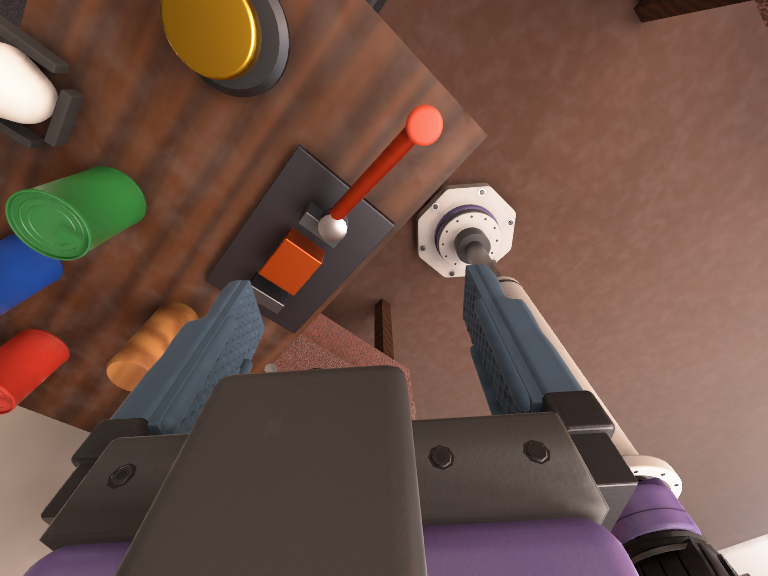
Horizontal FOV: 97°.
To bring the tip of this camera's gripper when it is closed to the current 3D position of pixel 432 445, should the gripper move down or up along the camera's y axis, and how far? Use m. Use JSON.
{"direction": "down", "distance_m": 0.026}

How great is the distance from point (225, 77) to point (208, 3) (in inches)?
1.91

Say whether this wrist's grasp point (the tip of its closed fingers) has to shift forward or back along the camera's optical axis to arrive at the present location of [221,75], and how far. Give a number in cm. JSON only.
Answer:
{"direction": "forward", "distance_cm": 13.0}

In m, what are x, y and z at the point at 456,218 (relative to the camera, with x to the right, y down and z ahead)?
(0.248, -0.238, 1.167)

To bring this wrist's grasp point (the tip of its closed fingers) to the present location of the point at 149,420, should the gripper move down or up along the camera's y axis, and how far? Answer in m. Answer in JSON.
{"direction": "down", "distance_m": 0.030}

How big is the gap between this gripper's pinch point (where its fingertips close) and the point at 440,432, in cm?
9.5

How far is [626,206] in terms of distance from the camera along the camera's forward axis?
4.174ft

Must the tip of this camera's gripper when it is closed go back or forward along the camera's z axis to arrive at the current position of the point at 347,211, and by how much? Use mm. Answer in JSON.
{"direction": "forward", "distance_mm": 180}

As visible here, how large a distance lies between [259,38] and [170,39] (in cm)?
6.9

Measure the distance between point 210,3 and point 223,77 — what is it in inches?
1.91

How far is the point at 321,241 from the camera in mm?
421

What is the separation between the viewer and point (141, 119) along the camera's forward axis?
0.36m

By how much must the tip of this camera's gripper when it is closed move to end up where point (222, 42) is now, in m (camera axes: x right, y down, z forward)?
(-0.120, -0.203, 0.118)

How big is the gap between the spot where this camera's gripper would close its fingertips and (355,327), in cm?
140.2

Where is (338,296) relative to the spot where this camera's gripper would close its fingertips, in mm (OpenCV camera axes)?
(-183, 31, 1296)

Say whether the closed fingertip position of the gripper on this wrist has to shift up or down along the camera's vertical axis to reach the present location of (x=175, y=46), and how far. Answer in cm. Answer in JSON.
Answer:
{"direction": "up", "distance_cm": 20.0}

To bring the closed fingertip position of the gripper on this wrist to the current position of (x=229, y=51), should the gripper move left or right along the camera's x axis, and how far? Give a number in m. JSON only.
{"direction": "left", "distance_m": 0.115}

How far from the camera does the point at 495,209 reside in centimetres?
121.9

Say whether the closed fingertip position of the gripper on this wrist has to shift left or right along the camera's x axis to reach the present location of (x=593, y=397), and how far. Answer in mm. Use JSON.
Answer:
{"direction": "right", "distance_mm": 62}

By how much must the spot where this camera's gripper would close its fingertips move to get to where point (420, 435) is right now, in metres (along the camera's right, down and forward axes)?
(0.018, 0.025, -0.090)
